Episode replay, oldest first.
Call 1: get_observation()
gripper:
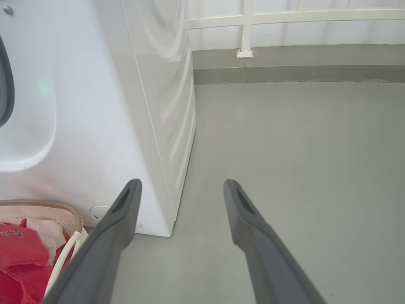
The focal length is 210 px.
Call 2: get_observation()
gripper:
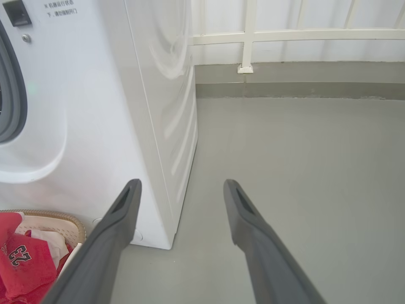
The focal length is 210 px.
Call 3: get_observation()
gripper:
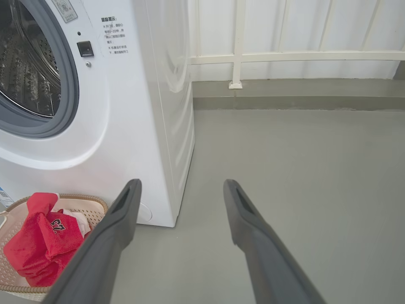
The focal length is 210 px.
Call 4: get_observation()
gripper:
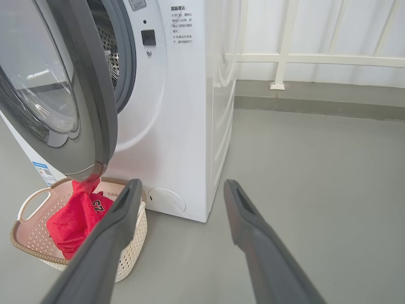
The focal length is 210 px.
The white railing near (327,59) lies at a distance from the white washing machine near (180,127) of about 93 centimeters.
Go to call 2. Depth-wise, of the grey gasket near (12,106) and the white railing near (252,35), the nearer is the grey gasket.
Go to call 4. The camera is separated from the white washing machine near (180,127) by 37 centimeters.
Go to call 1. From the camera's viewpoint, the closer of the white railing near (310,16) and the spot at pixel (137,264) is the spot at pixel (137,264).
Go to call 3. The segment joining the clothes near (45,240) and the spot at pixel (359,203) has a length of 74 centimeters.
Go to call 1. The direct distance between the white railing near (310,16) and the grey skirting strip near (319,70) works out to 21 centimeters.
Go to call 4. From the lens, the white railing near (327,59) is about 98 centimeters away.
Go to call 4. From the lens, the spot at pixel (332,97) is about 101 centimeters away.
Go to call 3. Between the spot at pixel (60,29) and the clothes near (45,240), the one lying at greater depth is the clothes near (45,240).
